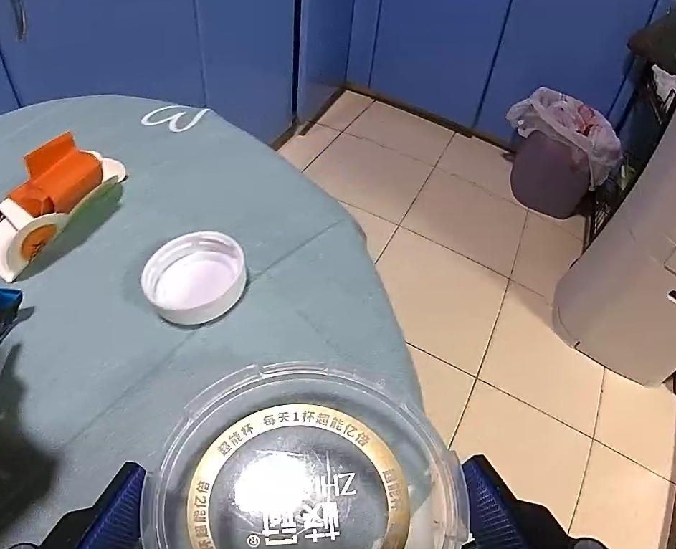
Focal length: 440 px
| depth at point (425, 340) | 87.5 cm |
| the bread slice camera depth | Not in the image |
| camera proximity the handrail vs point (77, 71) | Not in the image |
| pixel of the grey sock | Not in frame |
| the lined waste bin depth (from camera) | 105.4 cm |
